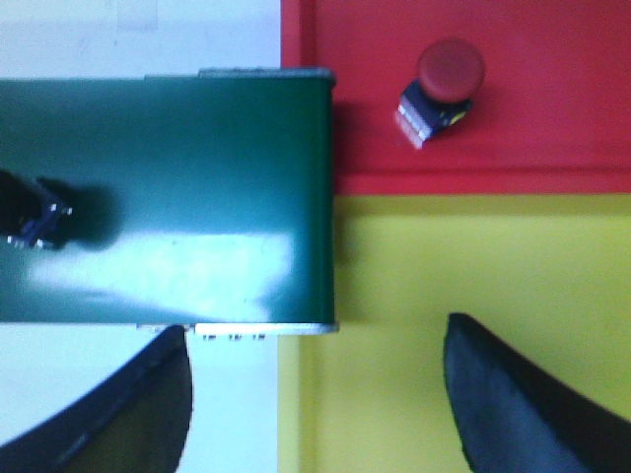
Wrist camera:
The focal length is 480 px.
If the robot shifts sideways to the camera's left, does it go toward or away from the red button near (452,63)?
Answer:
away from
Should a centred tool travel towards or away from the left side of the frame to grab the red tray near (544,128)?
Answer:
away from
